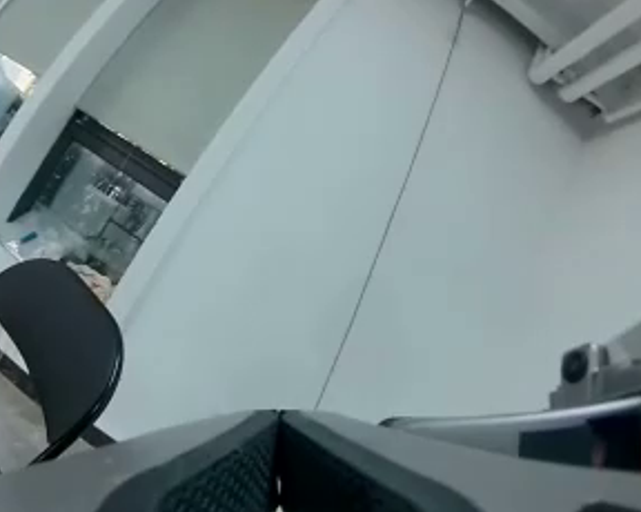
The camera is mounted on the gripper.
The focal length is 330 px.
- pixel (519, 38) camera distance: 1.54 m
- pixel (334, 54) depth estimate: 1.35 m
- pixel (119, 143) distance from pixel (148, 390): 1.15 m
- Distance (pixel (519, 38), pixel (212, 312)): 2.09 m
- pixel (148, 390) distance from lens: 1.18 m
